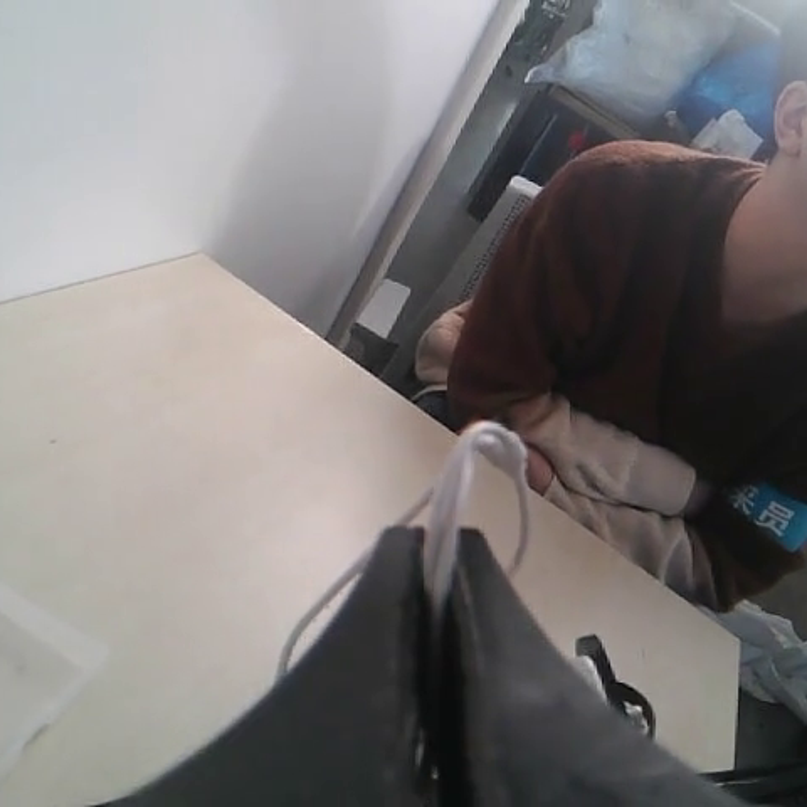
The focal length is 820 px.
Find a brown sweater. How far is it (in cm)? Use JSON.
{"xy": [686, 321], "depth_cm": 77.3}
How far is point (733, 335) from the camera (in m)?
0.76
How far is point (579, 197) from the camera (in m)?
0.79
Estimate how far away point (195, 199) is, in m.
0.84
